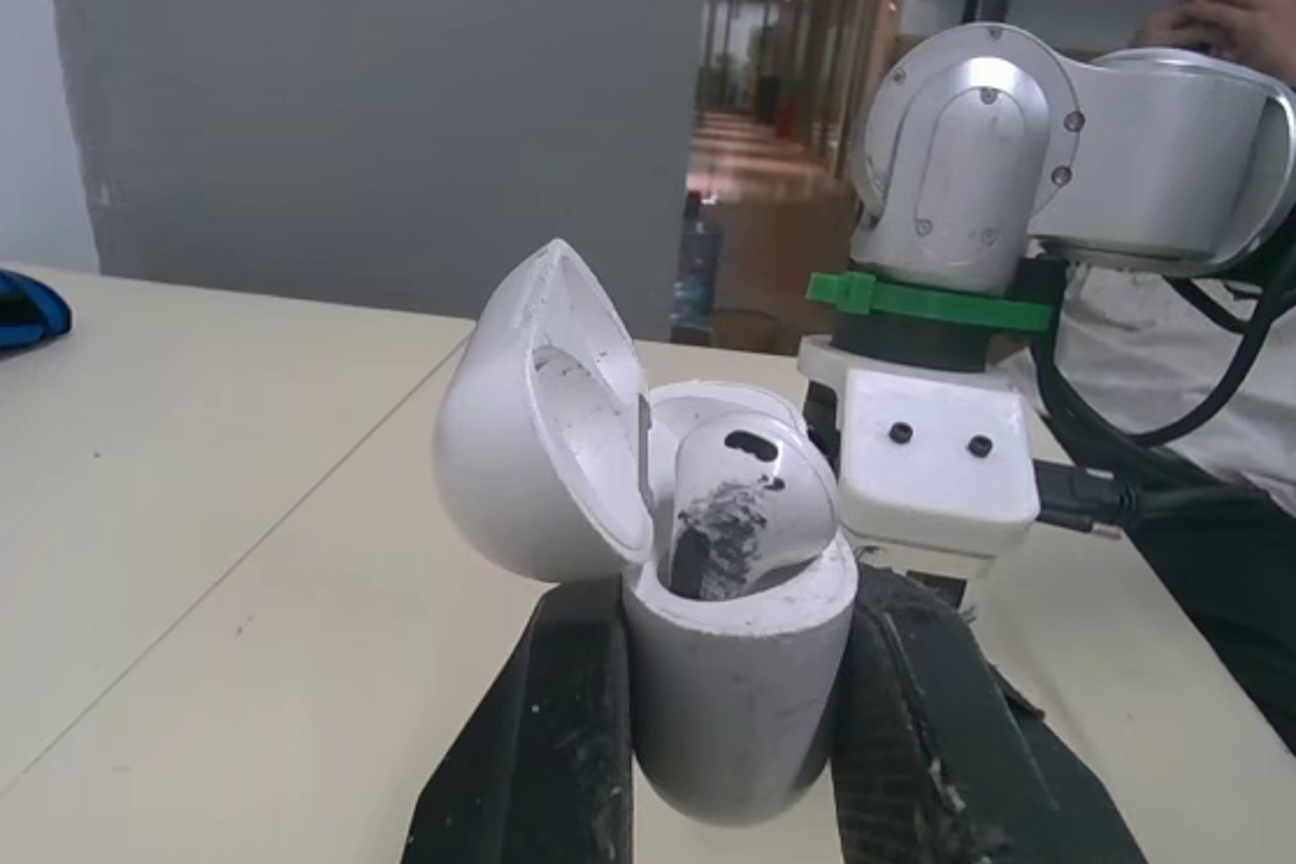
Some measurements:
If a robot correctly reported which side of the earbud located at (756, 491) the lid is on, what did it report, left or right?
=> Left.
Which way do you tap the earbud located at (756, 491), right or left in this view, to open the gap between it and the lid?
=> Right.
